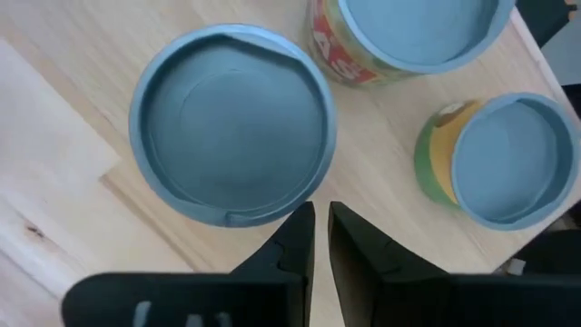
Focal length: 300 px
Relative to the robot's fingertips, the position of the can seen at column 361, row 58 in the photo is higher.
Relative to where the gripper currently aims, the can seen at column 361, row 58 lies 1 centimeter to the right and 5 centimeters up.
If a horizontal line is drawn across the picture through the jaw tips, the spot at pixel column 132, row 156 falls above it.
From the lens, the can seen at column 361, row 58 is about 10 centimeters away.
